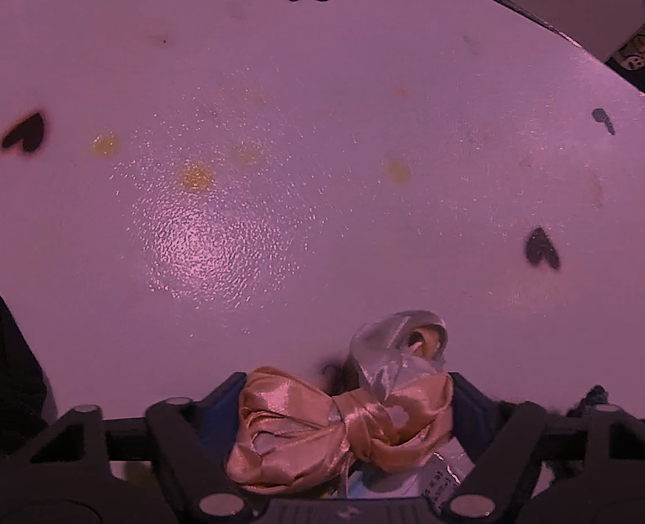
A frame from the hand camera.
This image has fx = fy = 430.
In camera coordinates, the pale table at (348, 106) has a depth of 22 cm.
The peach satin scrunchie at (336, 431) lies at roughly 13 cm from the camera.
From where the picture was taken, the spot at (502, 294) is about 21 cm away.
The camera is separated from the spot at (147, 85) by 20 cm.
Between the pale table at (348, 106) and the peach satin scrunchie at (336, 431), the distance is 17 cm.
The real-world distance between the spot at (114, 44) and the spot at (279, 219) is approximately 15 cm.
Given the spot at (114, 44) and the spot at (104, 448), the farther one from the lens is the spot at (114, 44).
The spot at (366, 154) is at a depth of 21 cm.
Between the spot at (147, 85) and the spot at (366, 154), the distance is 12 cm.
